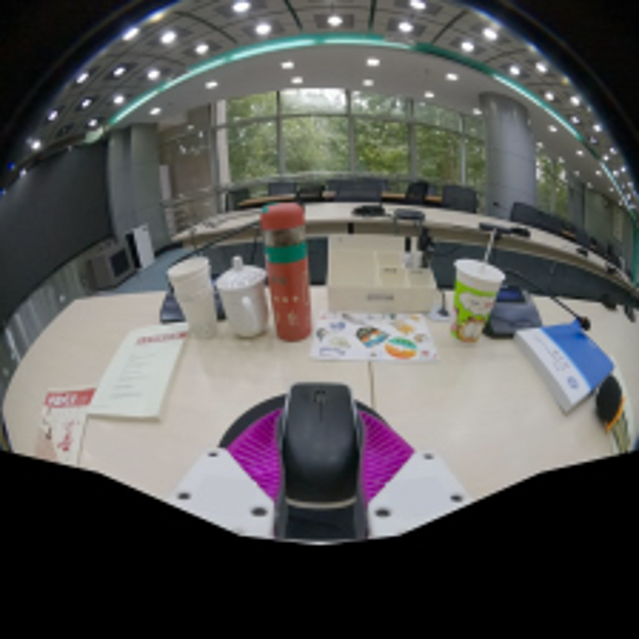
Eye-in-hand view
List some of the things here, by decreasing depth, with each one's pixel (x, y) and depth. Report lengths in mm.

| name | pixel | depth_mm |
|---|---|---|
| beige box | [366, 272] | 504 |
| black desk microphone | [169, 312] | 498 |
| sticker sheet | [383, 338] | 423 |
| white paper cup | [201, 315] | 419 |
| white lidded mug | [241, 286] | 378 |
| red thermos bottle | [283, 226] | 331 |
| white booklet | [135, 380] | 330 |
| green and white cup | [477, 283] | 320 |

